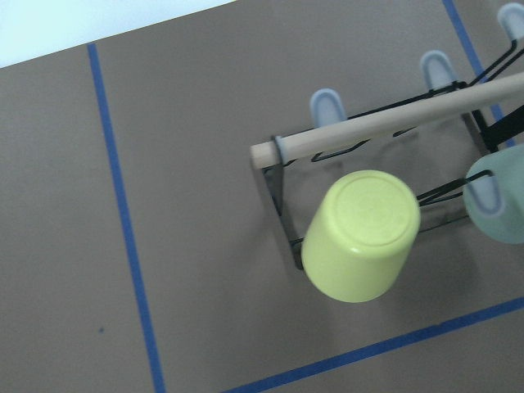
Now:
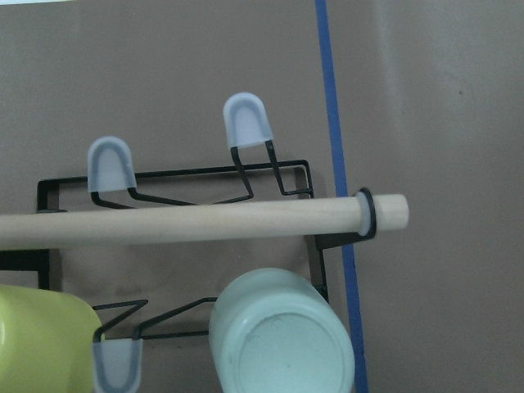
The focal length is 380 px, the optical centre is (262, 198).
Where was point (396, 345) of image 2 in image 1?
out of view
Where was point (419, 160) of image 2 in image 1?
out of view
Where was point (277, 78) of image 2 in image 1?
[409, 26]
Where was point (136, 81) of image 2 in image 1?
[297, 54]
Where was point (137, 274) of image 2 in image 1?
hidden
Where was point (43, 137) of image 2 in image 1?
[237, 115]
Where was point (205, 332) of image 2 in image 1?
[421, 232]
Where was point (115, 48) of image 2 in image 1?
[271, 32]
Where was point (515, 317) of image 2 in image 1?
out of view
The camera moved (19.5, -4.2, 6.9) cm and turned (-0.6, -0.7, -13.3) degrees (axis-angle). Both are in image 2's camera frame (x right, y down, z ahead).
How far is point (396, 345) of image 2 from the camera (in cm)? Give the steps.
Same point in image 1: out of view, so can't triangulate
Depth by eye ≈ 30.7 cm
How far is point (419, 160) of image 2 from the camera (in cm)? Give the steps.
Same point in image 1: out of view, so can't triangulate
Depth by eye ≈ 33.4 cm
